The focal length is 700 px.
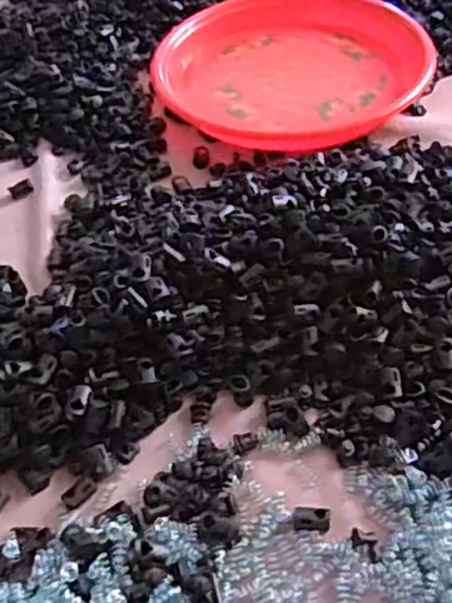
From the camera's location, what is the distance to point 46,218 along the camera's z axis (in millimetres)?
573

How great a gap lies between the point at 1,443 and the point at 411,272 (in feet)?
0.906

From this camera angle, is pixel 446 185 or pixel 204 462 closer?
pixel 204 462

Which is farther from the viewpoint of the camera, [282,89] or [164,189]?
[282,89]

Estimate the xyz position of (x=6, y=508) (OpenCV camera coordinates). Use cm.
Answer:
(-12.6, 11.9, 41.9)

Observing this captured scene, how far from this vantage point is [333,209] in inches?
18.77

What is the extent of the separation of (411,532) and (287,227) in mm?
207

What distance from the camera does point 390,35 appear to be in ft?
2.251

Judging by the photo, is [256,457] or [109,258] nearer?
[256,457]

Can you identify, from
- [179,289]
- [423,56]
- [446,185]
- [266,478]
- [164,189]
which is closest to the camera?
[266,478]

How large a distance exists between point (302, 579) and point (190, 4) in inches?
24.82

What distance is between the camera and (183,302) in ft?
1.508

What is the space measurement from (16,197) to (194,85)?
19.4 centimetres

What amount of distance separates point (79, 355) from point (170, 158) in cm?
23.4

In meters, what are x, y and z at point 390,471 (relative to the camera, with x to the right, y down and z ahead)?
(0.094, 0.097, 0.401)

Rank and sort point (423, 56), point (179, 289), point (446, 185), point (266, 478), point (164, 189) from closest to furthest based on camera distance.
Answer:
point (266, 478)
point (179, 289)
point (446, 185)
point (164, 189)
point (423, 56)

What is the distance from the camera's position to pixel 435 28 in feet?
2.323

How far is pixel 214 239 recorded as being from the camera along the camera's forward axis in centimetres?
47.6

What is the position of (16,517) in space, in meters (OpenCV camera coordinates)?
(-0.119, 0.123, 0.415)

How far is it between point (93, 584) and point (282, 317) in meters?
0.192

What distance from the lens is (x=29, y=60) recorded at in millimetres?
684

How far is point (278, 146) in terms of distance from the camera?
59.4 centimetres

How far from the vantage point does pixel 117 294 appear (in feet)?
1.485
